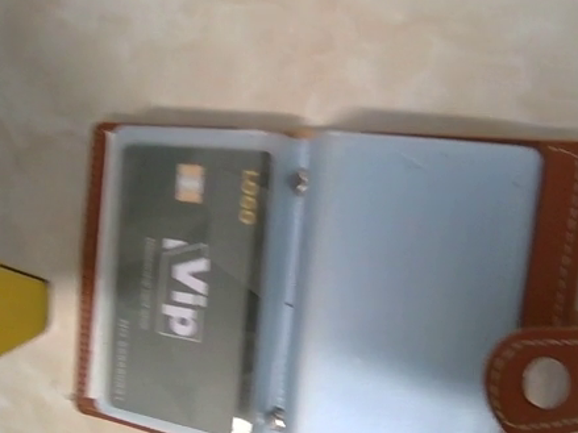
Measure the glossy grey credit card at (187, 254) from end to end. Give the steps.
True size ~ 8.6 cm
Edge pixels: (175, 422), (196, 147)
Size in the image = sqrt((196 - 175)**2 + (422 - 147)**2) = 276 px
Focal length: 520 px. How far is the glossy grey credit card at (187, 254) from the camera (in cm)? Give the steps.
Depth = focal length * true size / size in the image = 520 * 8.6 / 276 = 16.2 cm
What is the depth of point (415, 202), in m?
0.132
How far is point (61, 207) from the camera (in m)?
0.192
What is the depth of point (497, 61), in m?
0.134
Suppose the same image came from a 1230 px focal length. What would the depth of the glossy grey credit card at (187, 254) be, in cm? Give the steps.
Depth = focal length * true size / size in the image = 1230 * 8.6 / 276 = 38.3 cm
